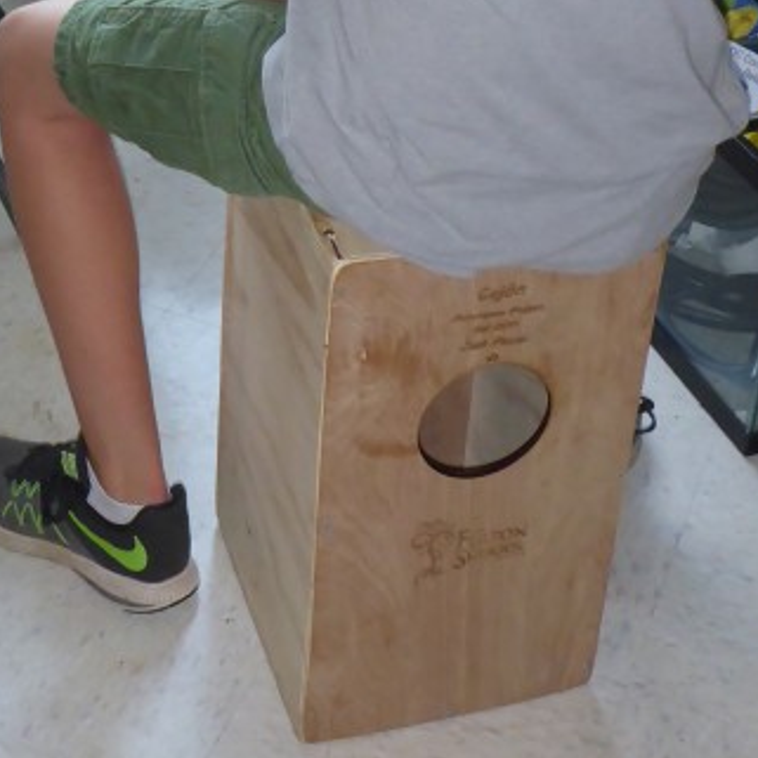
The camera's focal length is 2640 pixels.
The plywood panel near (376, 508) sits 2.3 m from the camera.
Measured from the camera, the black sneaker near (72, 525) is 2.5 m away.
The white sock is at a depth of 2.5 m.
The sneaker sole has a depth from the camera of 2.5 m.
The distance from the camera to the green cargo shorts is 2.2 m.
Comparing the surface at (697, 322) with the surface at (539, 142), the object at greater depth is the surface at (697, 322).
